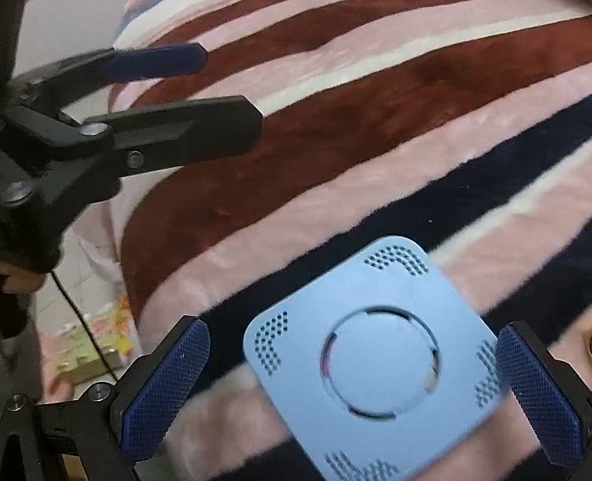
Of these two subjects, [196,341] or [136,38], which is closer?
[196,341]

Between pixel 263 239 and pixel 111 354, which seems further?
pixel 111 354

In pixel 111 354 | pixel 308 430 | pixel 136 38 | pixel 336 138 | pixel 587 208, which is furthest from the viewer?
pixel 111 354

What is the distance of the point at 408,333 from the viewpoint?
0.370 ft

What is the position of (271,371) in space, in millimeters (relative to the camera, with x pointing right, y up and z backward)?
(-10, -48, -121)

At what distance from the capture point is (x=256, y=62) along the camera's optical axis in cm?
27.2

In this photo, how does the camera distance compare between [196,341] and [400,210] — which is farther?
[400,210]

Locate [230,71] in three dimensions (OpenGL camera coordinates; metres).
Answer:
(-0.062, 0.146, -0.273)

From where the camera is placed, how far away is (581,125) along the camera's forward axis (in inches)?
6.54

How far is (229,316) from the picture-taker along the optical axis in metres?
0.159

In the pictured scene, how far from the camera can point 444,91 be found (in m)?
0.205

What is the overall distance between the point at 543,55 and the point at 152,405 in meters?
0.353

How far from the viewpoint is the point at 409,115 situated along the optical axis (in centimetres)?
19.8

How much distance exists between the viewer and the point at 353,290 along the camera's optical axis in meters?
0.127

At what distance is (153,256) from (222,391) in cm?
9.1

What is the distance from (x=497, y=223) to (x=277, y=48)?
0.242 m

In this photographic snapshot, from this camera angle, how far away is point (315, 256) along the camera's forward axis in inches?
6.44

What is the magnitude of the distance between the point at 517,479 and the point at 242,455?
0.114 metres

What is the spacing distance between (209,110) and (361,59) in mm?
198

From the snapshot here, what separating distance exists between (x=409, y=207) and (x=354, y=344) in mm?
80

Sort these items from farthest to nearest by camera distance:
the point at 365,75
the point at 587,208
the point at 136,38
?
the point at 136,38 → the point at 365,75 → the point at 587,208

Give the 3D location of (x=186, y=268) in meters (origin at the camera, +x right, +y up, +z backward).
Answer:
(-0.059, -0.015, -0.179)

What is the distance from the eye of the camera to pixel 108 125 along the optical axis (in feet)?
0.242
